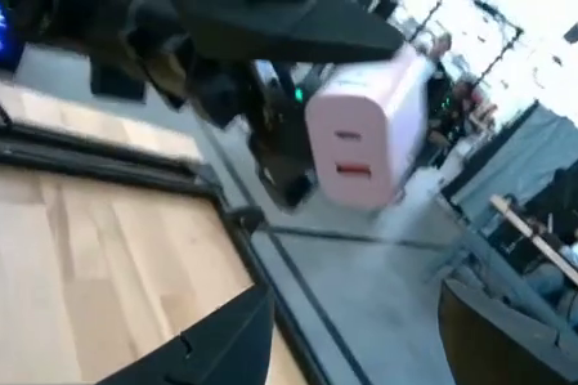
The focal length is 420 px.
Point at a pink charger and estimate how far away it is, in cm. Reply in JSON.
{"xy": [367, 110], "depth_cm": 12.7}
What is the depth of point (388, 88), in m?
0.129
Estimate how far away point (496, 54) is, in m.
3.814
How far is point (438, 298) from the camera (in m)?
3.176
